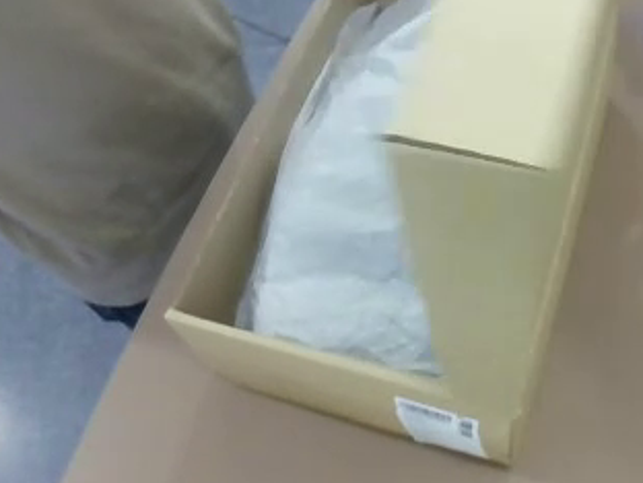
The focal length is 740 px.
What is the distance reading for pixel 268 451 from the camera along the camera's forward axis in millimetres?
498

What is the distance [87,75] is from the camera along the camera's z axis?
0.54 metres

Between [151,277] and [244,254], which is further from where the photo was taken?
[151,277]

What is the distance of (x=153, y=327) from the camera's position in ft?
1.86

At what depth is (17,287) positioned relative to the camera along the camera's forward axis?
1722mm

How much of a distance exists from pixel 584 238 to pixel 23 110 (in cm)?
42.4

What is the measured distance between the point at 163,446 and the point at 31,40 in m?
0.30

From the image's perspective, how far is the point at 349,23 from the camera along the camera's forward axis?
545 mm

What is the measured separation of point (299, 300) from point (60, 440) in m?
1.27

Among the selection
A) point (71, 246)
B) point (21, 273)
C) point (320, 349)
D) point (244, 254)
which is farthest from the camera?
point (21, 273)

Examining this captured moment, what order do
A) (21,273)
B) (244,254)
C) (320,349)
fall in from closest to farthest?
(320,349), (244,254), (21,273)

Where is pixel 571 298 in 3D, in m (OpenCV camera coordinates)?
(0.179, 0.039, 0.510)

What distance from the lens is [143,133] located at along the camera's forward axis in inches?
23.93

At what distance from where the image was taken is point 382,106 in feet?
1.58

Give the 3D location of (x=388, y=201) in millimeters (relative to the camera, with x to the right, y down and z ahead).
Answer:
(40, -24, 445)

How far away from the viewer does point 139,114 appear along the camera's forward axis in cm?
59.2

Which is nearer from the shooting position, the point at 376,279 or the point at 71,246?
the point at 376,279

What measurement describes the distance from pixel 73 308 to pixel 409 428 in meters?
1.37

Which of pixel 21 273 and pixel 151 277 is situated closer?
pixel 151 277

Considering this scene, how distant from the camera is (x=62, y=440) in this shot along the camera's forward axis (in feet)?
4.92

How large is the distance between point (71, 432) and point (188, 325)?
1222mm

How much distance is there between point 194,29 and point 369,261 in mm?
307

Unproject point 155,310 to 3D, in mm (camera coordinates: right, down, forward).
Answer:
(-131, 52, 573)
